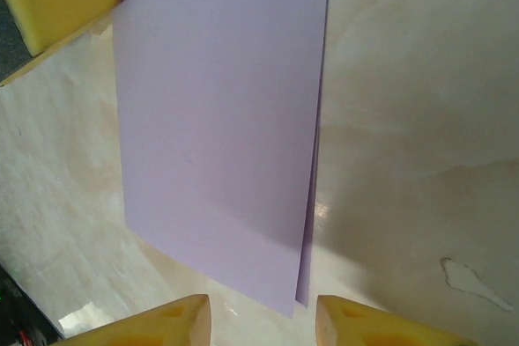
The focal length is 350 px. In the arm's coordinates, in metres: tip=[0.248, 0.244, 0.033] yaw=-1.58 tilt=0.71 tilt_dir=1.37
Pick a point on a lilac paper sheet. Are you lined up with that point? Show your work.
Lilac paper sheet: at (219, 45)
Going straight down, the gripper lands at: (310, 274)
Offset right in the picture: about -0.036 m
Offset up in the picture: about 0.069 m
Picture right, in the arm's axes = (cos(yaw), sin(yaw)) = (cos(-1.58), sin(-1.58)) = (-0.009, -1.000)
Picture up, in the arm's axes = (-sin(yaw), cos(yaw)) = (1.000, -0.009)
Move = offset right * picture right + offset up * picture up = -0.036 * (-0.009, -1.000) + 0.069 * (1.000, -0.009) = (0.069, 0.035) m
New position = tip + move = (0.248, 0.244) + (0.069, 0.035) = (0.317, 0.279) m
Length of the move = sqrt(0.069^2 + 0.035^2) = 0.077 m
Lined up (within 0.02 m)? 0.077 >= 0.02, so no
